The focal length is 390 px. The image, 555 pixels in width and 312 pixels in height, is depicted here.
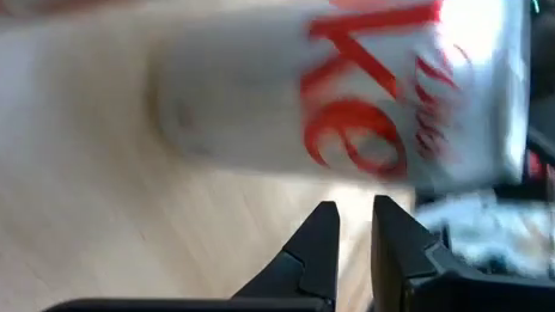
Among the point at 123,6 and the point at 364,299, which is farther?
the point at 364,299

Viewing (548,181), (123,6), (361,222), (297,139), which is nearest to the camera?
(297,139)

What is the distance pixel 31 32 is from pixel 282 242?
0.163 meters

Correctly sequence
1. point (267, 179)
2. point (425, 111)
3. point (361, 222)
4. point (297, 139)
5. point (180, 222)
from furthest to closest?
1. point (361, 222)
2. point (267, 179)
3. point (180, 222)
4. point (297, 139)
5. point (425, 111)

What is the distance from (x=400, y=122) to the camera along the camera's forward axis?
94 mm

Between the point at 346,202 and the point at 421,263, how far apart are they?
0.331 metres

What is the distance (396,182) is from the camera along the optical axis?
0.107m

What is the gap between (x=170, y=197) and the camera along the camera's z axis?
0.164m

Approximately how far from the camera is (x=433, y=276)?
0.063 metres

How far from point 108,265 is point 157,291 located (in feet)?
0.085

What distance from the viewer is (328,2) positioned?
0.358 feet

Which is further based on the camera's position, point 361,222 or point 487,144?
point 361,222

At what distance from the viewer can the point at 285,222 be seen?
0.234 meters

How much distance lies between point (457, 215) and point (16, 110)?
0.576 meters

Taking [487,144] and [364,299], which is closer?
[487,144]

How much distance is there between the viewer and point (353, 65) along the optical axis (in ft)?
0.320

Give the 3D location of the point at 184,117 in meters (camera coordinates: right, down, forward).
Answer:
(-0.034, -0.014, 0.145)

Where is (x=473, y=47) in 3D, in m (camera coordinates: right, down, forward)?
(0.046, -0.026, 0.087)

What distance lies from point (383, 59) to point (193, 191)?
4.34 inches

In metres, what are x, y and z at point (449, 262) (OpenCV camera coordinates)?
(0.030, 0.019, 0.066)

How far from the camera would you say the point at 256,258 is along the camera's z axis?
0.213 m

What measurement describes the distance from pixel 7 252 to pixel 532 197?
24.04 inches

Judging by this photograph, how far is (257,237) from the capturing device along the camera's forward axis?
0.698 feet
